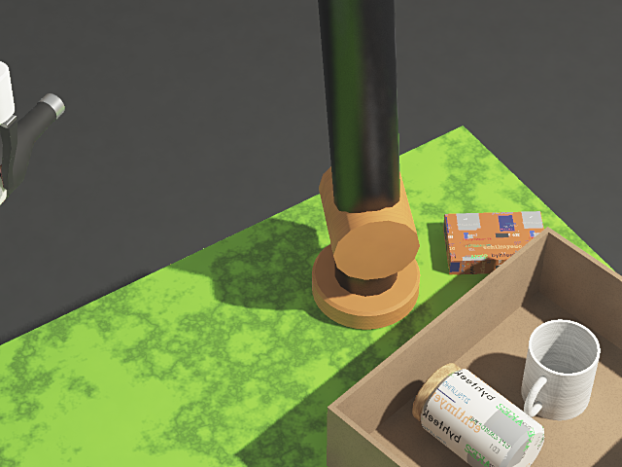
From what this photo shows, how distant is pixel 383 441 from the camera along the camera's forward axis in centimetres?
187.4

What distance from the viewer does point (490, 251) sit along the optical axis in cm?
204.7

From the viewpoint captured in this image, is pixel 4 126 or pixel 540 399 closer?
pixel 4 126

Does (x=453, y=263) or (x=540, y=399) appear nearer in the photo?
(x=540, y=399)

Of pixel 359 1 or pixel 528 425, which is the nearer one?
pixel 359 1

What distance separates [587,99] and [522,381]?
5.155 ft

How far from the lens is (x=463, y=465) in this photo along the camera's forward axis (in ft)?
6.07

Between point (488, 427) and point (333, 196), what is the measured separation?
0.34 meters

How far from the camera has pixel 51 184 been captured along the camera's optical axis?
320.7cm

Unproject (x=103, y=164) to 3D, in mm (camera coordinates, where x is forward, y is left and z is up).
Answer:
(3246, 440, 145)

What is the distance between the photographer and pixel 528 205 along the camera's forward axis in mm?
2145

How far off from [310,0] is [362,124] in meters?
1.91

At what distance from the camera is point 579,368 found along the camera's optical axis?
192.7 centimetres

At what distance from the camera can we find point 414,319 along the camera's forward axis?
2.01m

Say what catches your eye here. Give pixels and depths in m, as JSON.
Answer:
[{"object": "jar", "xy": [476, 420], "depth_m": 1.793}]

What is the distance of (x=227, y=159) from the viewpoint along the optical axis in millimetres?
3258

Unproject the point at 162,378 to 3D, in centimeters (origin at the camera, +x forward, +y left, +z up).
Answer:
(194.1, 18.8, -18.4)

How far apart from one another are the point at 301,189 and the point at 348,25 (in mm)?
1556
